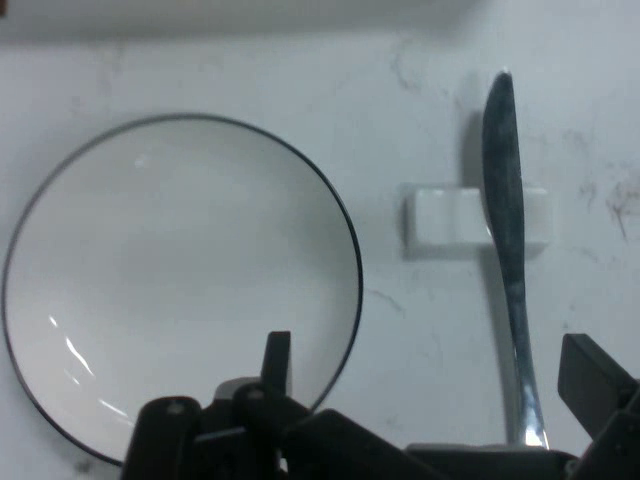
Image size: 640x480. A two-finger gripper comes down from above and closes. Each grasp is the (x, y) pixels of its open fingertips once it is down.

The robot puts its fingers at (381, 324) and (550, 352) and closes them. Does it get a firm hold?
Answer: No

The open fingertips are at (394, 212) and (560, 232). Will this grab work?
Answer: Yes

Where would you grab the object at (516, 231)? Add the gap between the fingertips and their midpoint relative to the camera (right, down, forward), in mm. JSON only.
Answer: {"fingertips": [[412, 170], [565, 222]], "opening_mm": 83, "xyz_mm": [88, -23, 319]}

